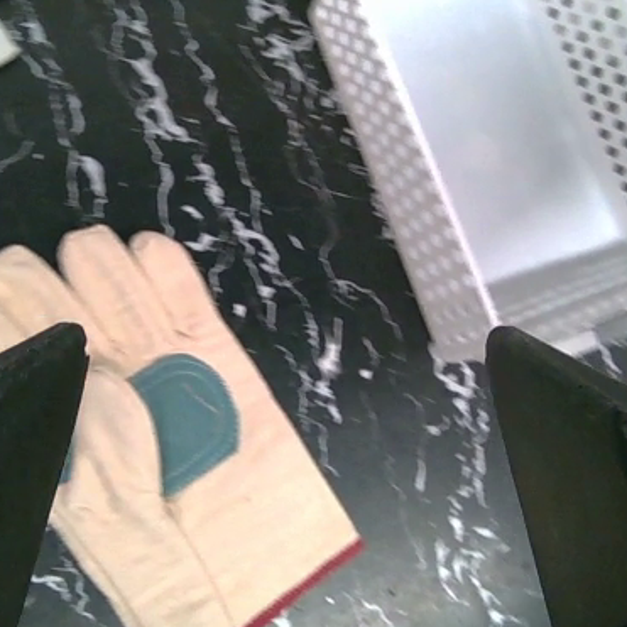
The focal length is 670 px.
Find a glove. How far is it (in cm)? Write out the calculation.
Pixel: (190, 460)
Edge pixels: (33, 255), (269, 617)
Size in pixels = sqrt((269 - 33)^2 + (617 - 255)^2) = 432 px
Real size ≈ 23.8 cm
Distance from the camera = focal length * real size / size in pixels = 670 * 23.8 / 432 = 36.9 cm
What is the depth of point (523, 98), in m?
0.514
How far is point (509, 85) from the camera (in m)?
0.514
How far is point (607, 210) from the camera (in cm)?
51.3
